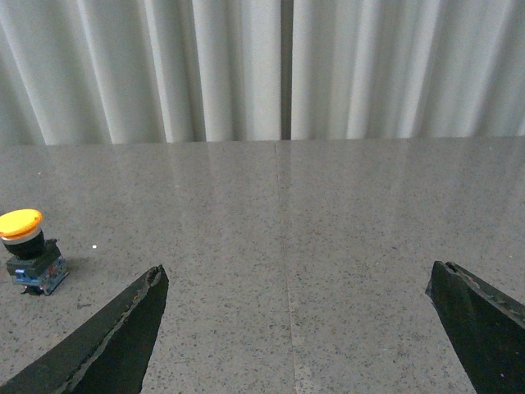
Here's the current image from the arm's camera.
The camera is 23.0 centimeters above the table.
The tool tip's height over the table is 16.0 centimeters.
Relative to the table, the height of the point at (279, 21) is 21.4 centimeters.
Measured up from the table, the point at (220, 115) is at 4.6 centimeters.
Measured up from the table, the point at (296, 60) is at 14.9 centimeters.
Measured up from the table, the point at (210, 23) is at 21.2 centimeters.
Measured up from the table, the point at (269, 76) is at 12.1 centimeters.
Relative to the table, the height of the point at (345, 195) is 0.0 centimeters.
